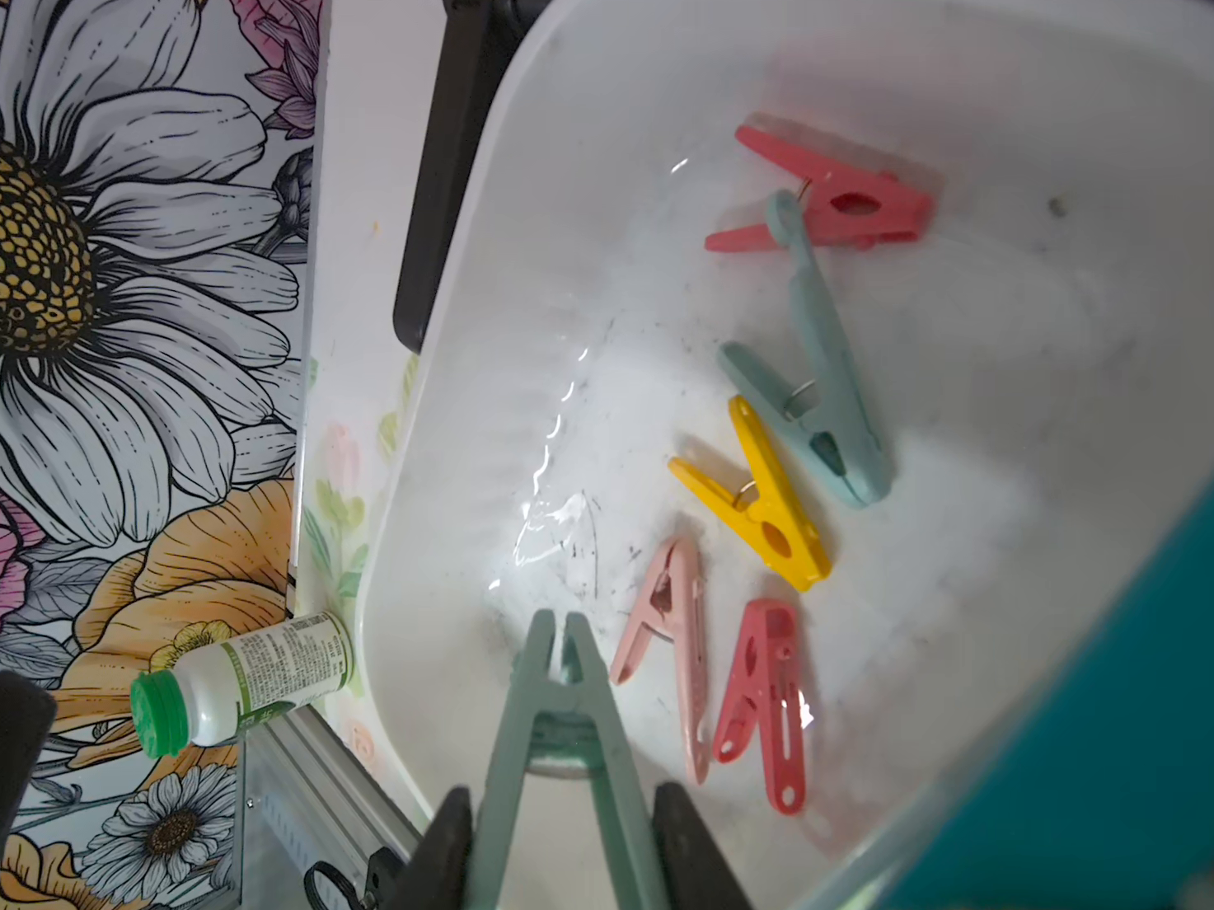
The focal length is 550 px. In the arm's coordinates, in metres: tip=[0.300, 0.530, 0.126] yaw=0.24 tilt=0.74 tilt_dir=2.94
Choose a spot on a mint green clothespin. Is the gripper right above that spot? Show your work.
Mint green clothespin: at (560, 745)
Where the gripper would land: (772, 621)
Gap right in the picture: about -0.006 m
Gap up in the picture: about 0.006 m, after correcting for the viewing angle (in raw pixels, the point is below the landing spot)
Picture right, in the arm's axes = (cos(yaw), sin(yaw)) = (cos(0.24), sin(0.24)) = (0.971, 0.238)
Picture up, in the arm's axes = (-sin(yaw), cos(yaw)) = (-0.238, 0.971)
Move = gap right * picture right + gap up * picture up = -0.006 * (0.971, 0.238) + 0.006 * (-0.238, 0.971) = (-0.007, 0.004) m
New position = tip + move = (0.300, 0.530) + (-0.007, 0.004) = (0.293, 0.534) m
Distance to move = sqrt((-0.007)^2 + 0.004^2) = 0.008 m
Lined up (within 0.02 m)? 0.008 < 0.02, so yes
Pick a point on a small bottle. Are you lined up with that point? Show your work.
Small bottle: at (248, 677)
Where the gripper would land: (772, 621)
Gap right in the picture: about -0.260 m
Gap up in the picture: about -0.081 m
Picture right, in the arm's axes = (cos(yaw), sin(yaw)) = (cos(0.24), sin(0.24)) = (0.971, 0.238)
Picture up, in the arm's axes = (-sin(yaw), cos(yaw)) = (-0.238, 0.971)
Move = gap right * picture right + gap up * picture up = -0.260 * (0.971, 0.238) + (-0.081) * (-0.238, 0.971) = (-0.233, -0.141) m
New position = tip + move = (0.300, 0.530) + (-0.233, -0.141) = (0.067, 0.389) m
Distance to move = sqrt((-0.233)^2 + (-0.141)^2) = 0.272 m
Lined up (within 0.02 m)? 0.272 >= 0.02, so no
